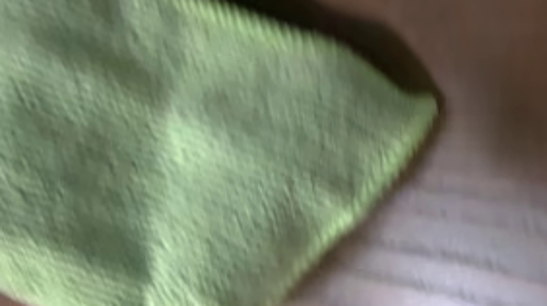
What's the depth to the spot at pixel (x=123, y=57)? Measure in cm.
Its depth is about 15.0 centimetres.

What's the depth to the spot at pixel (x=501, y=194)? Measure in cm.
Its depth is about 12.9 centimetres.

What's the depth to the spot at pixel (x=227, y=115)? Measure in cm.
Its depth is about 14.3 centimetres.

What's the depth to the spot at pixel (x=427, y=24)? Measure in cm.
Its depth is about 13.6 centimetres.

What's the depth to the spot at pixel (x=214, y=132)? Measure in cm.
Its depth is about 14.4 centimetres.

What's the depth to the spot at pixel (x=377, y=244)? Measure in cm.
Its depth is about 14.9 centimetres.

